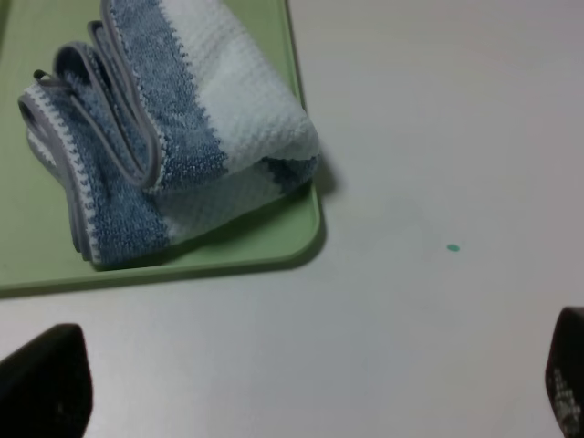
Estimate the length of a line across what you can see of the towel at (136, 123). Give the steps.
Real span ~ 18.5 cm
Opposite edges: (44, 165), (270, 63)
Span in the image = sqrt((270 - 44)**2 + (165 - 63)**2) = 248 px
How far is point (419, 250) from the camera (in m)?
0.394
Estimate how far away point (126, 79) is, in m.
0.380
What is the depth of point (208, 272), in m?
0.384
